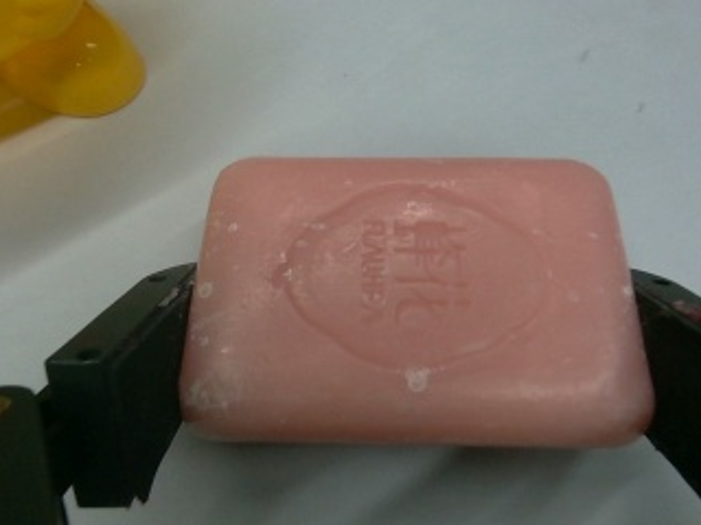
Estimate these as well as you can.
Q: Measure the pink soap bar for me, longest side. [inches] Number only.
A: 2.7
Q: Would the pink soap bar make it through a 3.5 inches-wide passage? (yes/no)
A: yes
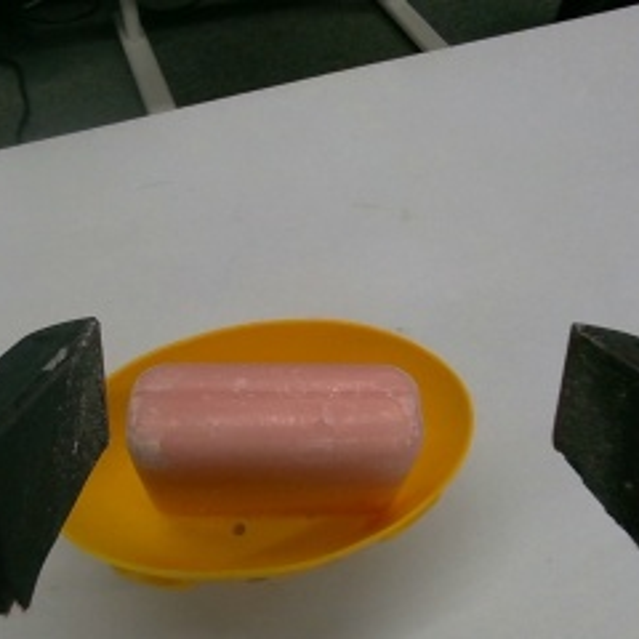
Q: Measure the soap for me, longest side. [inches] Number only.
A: 2.9
